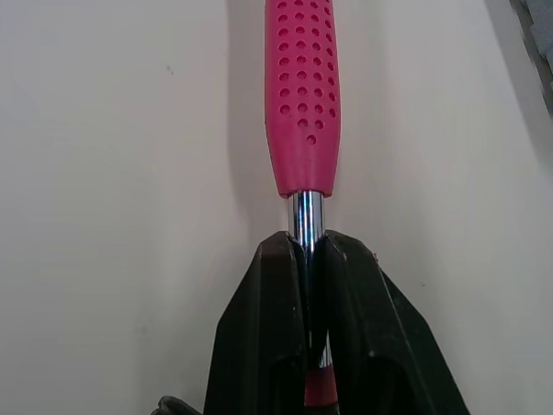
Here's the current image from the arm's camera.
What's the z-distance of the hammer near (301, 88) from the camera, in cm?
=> 10.3 centimetres
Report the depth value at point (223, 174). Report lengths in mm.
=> 120 millimetres
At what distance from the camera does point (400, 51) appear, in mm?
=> 145 millimetres
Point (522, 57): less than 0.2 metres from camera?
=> Yes
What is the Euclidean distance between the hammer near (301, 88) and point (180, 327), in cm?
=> 7.8 centimetres
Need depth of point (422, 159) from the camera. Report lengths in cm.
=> 13.3 centimetres
